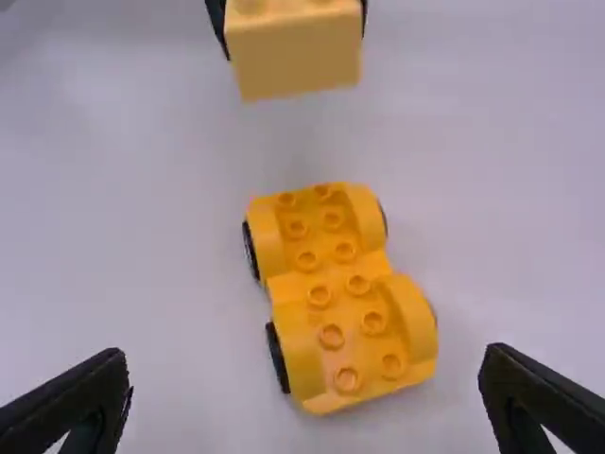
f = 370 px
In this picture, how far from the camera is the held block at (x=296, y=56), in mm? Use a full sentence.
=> Measured from the camera, the held block at (x=296, y=56) is 89 mm away.
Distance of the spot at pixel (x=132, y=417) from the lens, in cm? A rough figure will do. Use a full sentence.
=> The spot at pixel (x=132, y=417) is at a depth of 14 cm.
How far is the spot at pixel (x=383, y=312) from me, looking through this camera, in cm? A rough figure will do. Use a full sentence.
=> The range from the camera to the spot at pixel (x=383, y=312) is 14 cm.
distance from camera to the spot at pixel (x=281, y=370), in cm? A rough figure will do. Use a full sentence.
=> The distance from the camera to the spot at pixel (x=281, y=370) is 13 cm.
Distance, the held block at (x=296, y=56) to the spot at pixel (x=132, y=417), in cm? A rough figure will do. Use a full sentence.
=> The Euclidean distance from the held block at (x=296, y=56) to the spot at pixel (x=132, y=417) measures 14 cm.
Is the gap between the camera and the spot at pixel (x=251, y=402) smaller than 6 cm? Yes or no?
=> no
